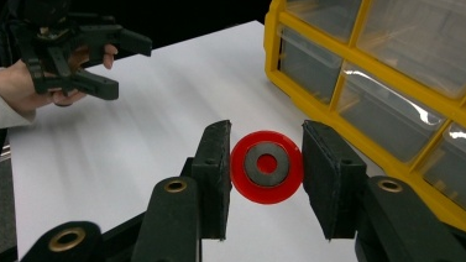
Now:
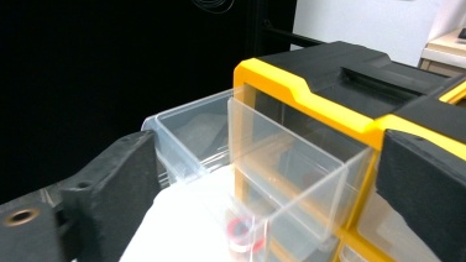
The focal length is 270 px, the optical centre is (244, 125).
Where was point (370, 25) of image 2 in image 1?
out of view
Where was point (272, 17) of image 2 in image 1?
out of view
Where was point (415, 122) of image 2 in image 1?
out of view
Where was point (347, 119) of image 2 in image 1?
out of view
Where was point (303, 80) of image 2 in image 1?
out of view
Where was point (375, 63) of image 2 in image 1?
out of view
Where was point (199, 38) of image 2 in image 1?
out of view
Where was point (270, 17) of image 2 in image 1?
out of view
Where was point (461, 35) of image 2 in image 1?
out of view
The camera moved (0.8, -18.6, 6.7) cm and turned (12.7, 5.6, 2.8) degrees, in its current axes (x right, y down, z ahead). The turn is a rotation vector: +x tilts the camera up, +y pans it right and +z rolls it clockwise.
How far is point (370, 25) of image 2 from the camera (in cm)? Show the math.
In image 1: out of view, so can't triangulate
Depth ≈ 125.5 cm
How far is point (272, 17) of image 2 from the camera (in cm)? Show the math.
In image 1: out of view, so can't triangulate
Depth ≈ 136.0 cm
